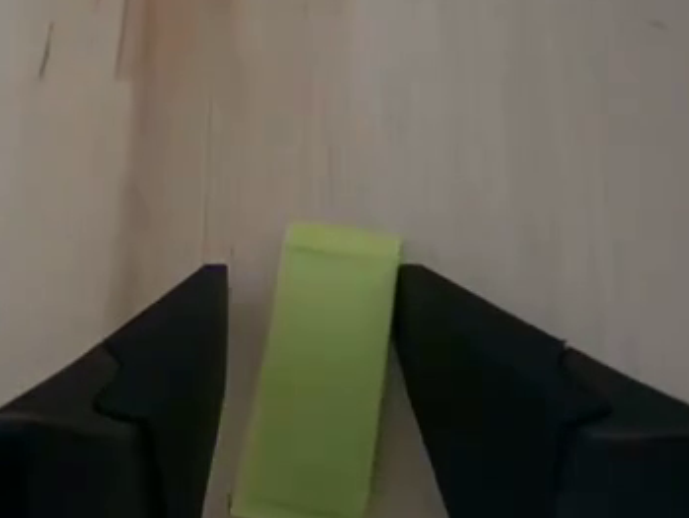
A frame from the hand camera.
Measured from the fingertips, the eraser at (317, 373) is 1.6 cm away.
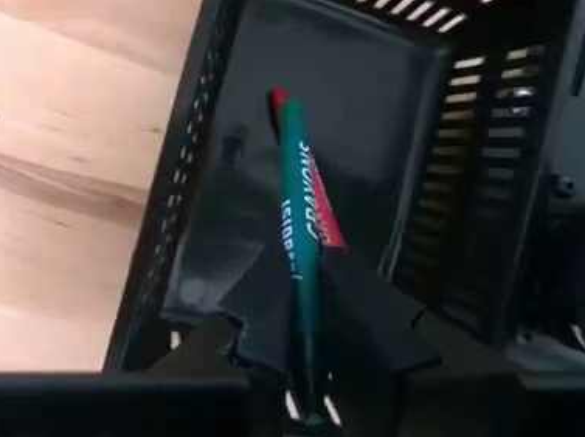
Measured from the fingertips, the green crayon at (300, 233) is 0.8 cm away.
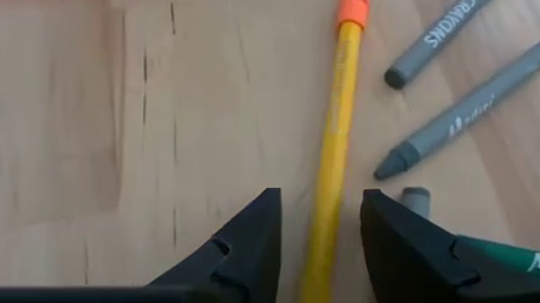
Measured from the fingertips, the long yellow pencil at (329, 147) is 1.7 cm away.
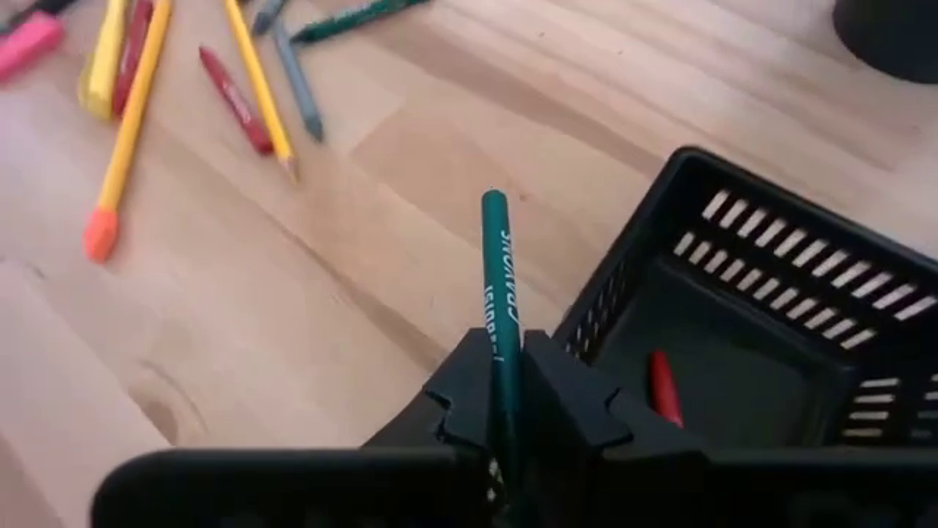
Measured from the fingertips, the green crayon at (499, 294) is 1.3 cm away.
